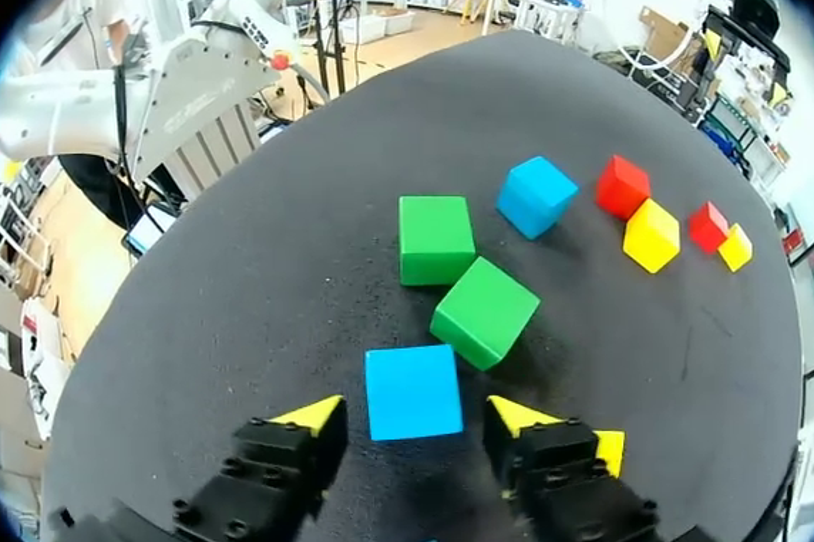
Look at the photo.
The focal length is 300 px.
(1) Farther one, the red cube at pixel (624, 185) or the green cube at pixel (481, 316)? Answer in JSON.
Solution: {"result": "red cube"}
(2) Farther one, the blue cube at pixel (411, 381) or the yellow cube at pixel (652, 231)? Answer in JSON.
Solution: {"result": "yellow cube"}
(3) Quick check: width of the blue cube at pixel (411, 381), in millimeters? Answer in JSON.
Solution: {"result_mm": 29}
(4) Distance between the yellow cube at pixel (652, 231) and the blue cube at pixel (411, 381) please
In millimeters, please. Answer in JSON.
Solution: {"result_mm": 162}
